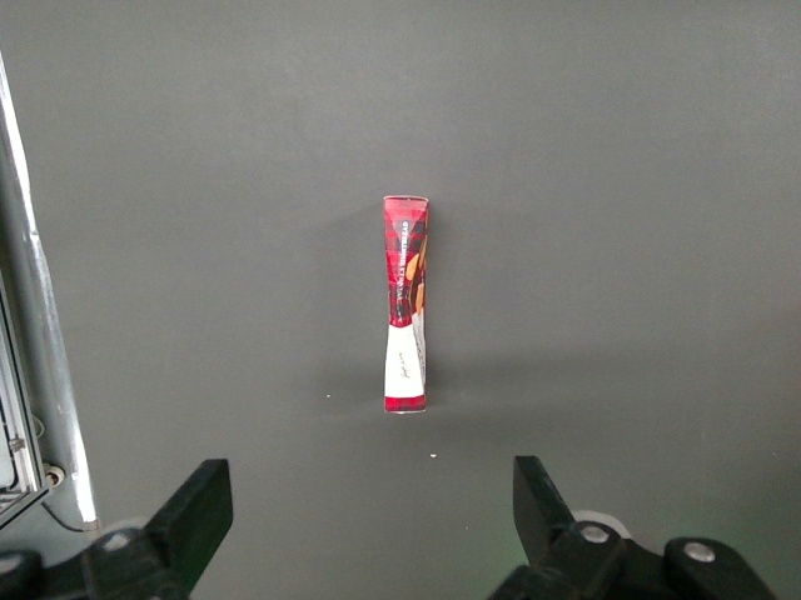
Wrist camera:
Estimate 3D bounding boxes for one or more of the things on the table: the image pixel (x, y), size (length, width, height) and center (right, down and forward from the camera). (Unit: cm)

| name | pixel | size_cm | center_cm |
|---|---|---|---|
| red white stick packet | [406, 218] | [21.0, 4.2, 10.9] | [0.5, 0.1, 51.6] |

